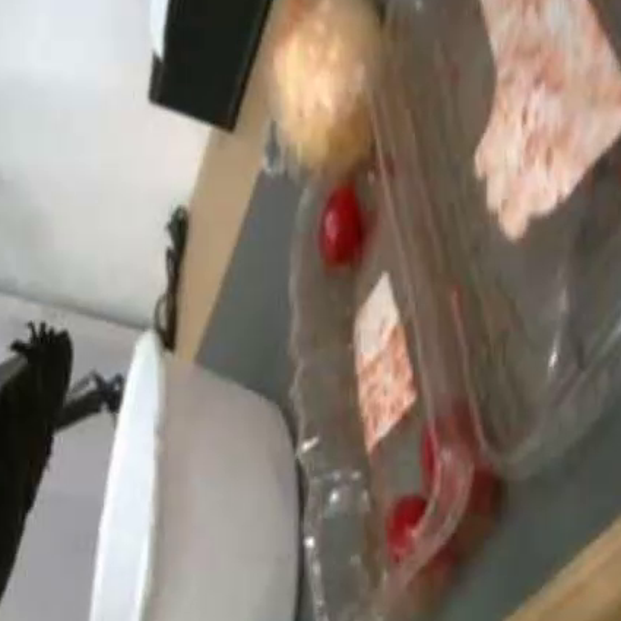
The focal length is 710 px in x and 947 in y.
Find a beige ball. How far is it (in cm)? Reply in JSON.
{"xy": [325, 65], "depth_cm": 37.7}
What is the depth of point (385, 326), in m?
0.34
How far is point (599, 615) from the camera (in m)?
0.20
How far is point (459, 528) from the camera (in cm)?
26.8
